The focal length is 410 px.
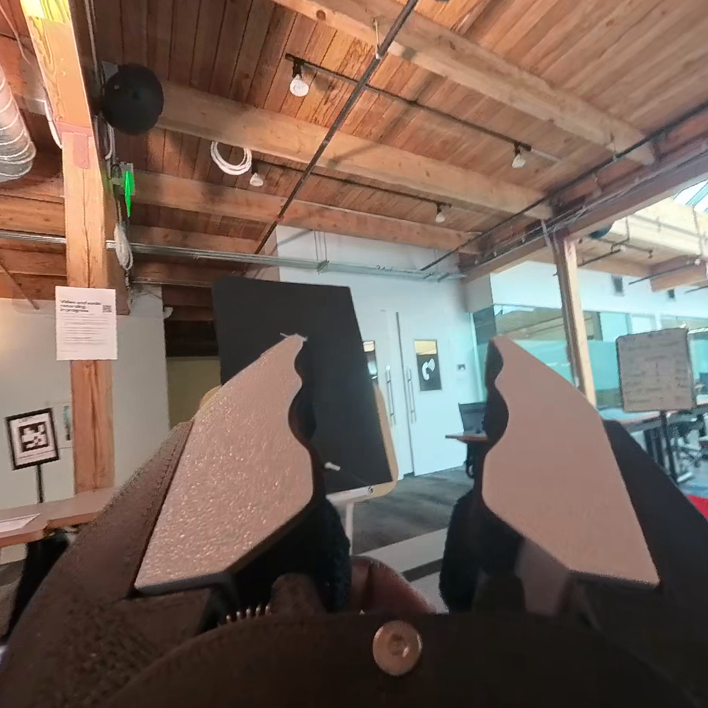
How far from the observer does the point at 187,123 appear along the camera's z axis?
314.4 centimetres

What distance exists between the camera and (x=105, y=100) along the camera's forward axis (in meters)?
2.64

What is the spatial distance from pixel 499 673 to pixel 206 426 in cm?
7.2

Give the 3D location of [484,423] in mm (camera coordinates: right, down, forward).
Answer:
(36, 19, 106)

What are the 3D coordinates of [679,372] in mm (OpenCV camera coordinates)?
(1251, 72, 1402)

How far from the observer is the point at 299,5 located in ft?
7.46

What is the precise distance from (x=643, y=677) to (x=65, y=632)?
74 mm

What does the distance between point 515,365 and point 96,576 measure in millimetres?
95

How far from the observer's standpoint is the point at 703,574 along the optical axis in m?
0.05

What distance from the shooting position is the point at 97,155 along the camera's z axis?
8.993ft

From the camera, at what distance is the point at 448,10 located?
101.42 inches

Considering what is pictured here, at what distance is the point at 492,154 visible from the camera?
160.11 inches

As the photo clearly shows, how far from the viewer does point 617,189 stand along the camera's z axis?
409.0cm

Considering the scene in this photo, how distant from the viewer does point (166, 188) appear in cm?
425.0

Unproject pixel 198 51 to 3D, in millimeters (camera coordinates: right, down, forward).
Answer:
(-982, -1976, 2889)

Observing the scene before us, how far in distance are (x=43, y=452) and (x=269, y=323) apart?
2466 millimetres
